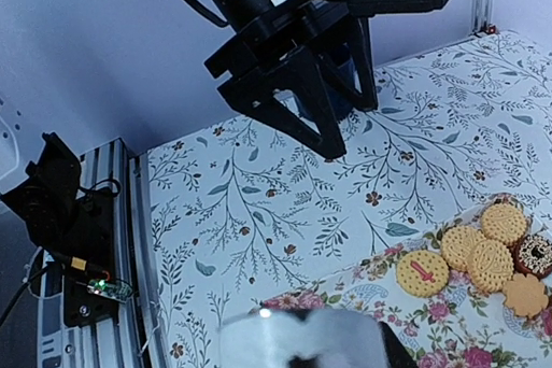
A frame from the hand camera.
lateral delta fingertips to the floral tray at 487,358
Right by 14 cm.

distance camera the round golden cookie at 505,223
Around 32 cm.

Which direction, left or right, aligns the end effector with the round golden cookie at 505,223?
Right.

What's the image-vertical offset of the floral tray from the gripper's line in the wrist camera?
Down by 17 cm.

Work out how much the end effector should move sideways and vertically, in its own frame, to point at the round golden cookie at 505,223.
Right by 19 cm, down by 11 cm.

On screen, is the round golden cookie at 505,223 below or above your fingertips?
Above.

